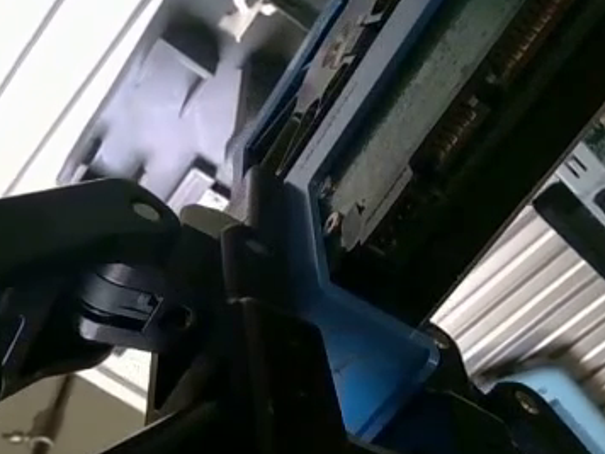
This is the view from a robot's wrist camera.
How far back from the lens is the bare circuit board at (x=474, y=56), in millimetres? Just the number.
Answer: 120
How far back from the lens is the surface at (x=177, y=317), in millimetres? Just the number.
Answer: 106
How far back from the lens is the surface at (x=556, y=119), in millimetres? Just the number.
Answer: 117
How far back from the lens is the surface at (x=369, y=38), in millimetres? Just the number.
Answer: 162
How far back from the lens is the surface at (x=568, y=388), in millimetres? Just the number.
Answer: 533
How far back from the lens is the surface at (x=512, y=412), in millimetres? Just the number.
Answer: 112
